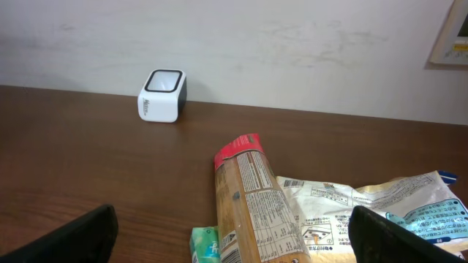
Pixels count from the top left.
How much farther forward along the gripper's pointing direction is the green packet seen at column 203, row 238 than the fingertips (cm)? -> 11.0 centimeters
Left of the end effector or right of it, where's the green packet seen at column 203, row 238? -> left
